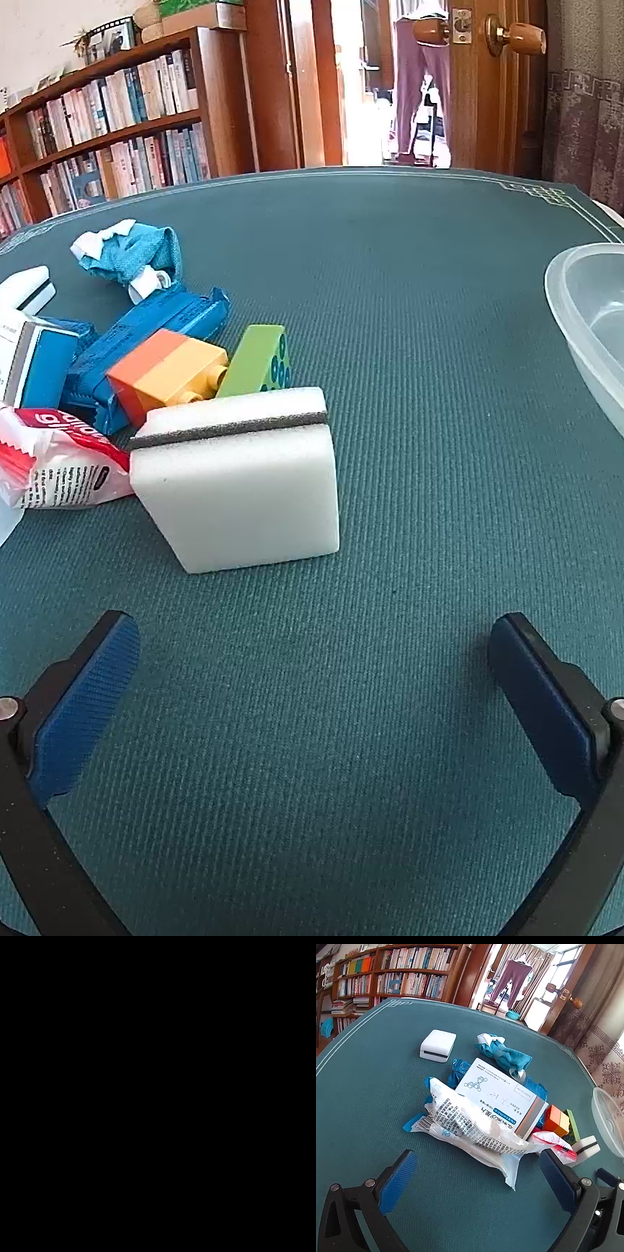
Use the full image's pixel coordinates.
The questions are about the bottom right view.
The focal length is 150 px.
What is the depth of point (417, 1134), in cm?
14.9
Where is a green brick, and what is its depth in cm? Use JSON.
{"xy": [573, 1123], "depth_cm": 20.3}
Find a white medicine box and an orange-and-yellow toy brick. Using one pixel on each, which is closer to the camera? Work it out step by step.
White medicine box: at (498, 1094), depth ~ 16.7 cm
Orange-and-yellow toy brick: at (557, 1119), depth ~ 19.1 cm
Depths: 16.7 < 19.1
Closer: white medicine box
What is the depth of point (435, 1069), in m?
0.215
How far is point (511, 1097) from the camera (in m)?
0.166
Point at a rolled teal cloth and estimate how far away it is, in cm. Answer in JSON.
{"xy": [502, 1052], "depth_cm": 24.9}
